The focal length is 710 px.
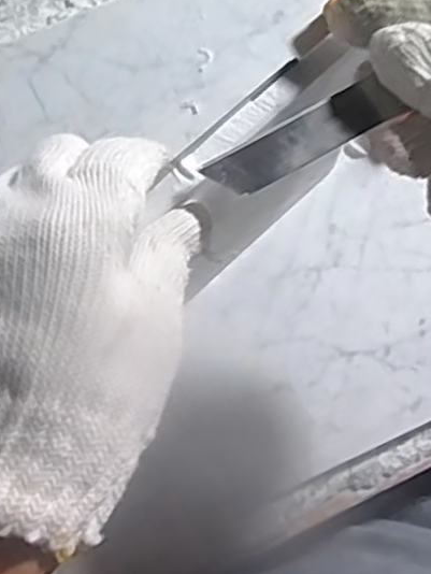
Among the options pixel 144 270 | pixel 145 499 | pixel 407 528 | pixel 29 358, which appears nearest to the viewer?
pixel 29 358

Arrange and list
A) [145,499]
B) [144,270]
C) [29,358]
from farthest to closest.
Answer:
[145,499] → [144,270] → [29,358]

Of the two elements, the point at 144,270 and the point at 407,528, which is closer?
the point at 144,270

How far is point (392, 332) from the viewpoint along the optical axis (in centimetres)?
41.3

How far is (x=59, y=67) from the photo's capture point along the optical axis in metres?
0.417

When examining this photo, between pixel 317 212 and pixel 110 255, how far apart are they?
232 mm

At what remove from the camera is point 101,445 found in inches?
8.01

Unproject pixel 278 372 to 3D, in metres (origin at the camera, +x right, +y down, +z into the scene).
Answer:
(0.035, 0.048, 0.405)

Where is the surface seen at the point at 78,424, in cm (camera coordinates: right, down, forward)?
(-3.9, 3.9, 20.1)

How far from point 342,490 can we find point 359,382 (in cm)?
6.4

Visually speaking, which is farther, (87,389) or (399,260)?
(399,260)

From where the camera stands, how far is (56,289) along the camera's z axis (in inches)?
7.79

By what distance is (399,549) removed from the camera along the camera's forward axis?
1.385 feet

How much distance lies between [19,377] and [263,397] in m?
0.225

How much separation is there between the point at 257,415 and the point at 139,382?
204 millimetres

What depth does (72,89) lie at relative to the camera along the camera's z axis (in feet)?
1.364

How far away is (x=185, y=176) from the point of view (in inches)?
10.19

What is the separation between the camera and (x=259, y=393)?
15.95 inches

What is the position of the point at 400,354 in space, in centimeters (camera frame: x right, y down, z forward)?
(10.4, 3.8, 41.2)

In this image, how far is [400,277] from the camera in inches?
16.33

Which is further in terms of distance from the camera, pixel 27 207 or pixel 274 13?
pixel 274 13

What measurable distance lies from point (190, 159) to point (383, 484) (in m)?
0.249
